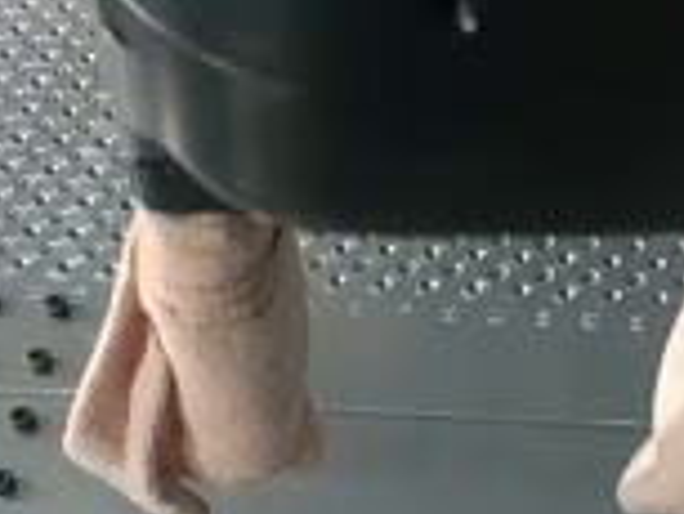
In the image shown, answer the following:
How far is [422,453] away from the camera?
52.7cm

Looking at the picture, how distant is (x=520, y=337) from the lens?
22.30 inches

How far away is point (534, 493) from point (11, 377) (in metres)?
0.218

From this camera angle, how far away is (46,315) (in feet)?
1.911

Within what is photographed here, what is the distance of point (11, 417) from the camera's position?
54.6 centimetres

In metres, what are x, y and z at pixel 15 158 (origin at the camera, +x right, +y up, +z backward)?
(-0.152, 0.045, -0.651)

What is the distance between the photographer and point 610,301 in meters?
0.578

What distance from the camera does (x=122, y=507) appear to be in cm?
51.5

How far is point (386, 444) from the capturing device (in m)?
0.531

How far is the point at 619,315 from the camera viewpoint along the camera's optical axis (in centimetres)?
57.3

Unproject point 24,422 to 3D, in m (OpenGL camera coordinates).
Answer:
(-0.126, -0.066, -0.544)

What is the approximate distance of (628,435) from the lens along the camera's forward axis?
530 millimetres

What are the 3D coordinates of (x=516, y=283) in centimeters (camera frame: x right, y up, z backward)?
(7.6, -1.2, -58.8)
